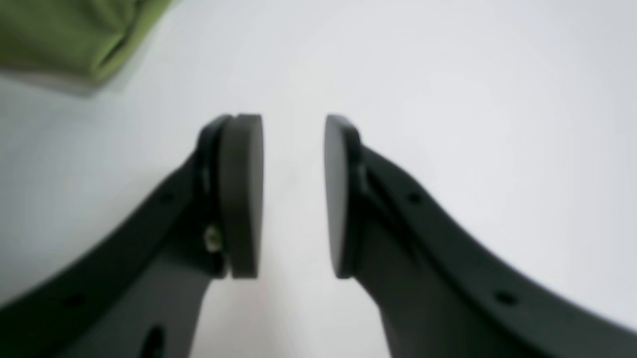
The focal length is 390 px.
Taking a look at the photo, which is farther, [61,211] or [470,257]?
[61,211]

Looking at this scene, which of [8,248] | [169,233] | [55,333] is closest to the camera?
[55,333]

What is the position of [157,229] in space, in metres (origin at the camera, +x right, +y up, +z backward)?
(-0.030, -0.009, -0.070)

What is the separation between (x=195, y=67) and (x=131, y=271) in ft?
0.482

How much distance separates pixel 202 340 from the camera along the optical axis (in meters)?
0.137

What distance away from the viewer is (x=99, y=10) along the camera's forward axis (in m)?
0.187

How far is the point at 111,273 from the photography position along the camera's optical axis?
0.059 metres

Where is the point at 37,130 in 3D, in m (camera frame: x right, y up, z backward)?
(-0.135, 0.023, -0.175)

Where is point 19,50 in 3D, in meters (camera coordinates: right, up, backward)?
(-0.157, 0.067, -0.188)

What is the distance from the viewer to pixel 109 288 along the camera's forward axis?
5.6 cm

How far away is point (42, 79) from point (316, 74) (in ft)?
0.463

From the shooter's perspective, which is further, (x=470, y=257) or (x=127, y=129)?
(x=127, y=129)

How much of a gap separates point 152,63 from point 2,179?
8.7cm

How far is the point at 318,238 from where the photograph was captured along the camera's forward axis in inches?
5.95

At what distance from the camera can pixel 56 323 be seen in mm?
49

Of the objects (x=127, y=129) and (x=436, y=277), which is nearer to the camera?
(x=436, y=277)

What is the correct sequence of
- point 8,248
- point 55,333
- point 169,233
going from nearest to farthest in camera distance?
point 55,333 < point 169,233 < point 8,248

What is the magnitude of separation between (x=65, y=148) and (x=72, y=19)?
7.1cm

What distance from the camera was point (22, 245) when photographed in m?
0.153

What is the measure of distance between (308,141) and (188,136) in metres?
0.055

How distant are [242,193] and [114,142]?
11.9 centimetres

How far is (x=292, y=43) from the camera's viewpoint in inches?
7.42

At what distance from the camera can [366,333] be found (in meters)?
0.137
